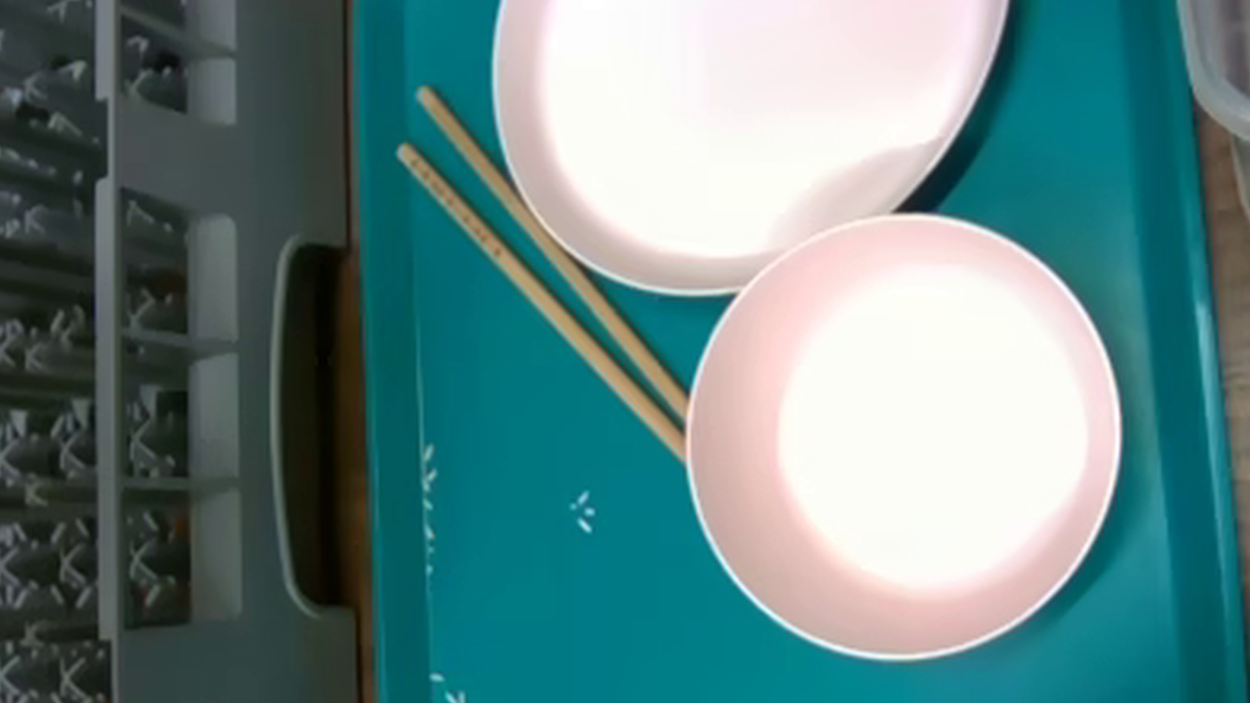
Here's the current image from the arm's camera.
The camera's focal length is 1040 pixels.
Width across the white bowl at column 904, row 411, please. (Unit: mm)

121

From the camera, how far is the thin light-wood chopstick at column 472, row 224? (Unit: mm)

403

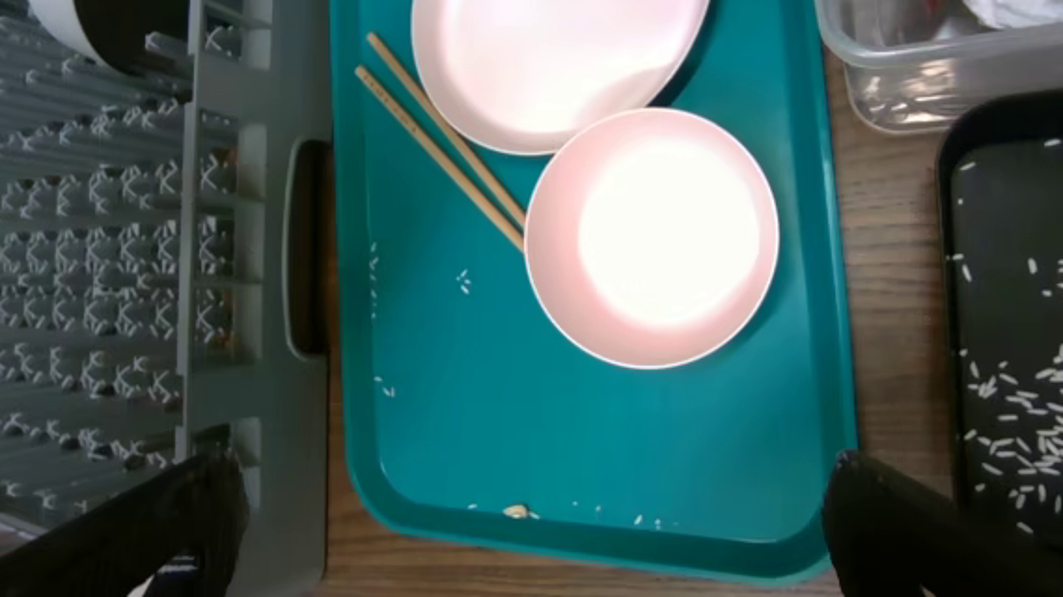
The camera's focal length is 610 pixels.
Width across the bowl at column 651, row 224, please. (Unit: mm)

122

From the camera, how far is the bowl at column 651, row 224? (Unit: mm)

319

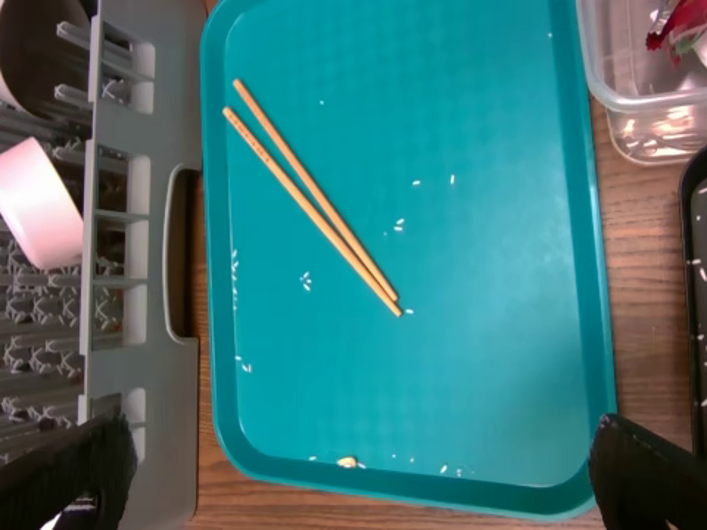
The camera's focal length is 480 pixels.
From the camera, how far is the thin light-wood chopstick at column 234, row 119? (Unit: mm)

414

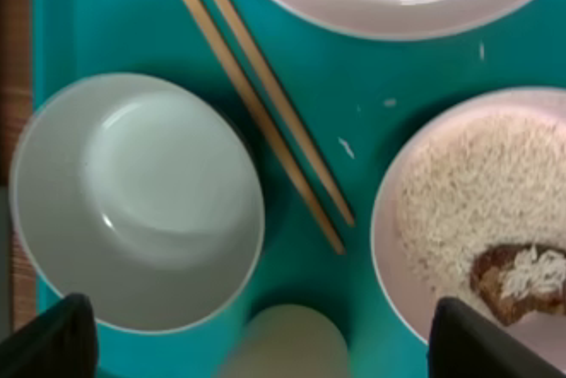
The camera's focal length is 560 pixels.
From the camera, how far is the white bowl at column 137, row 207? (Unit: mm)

297

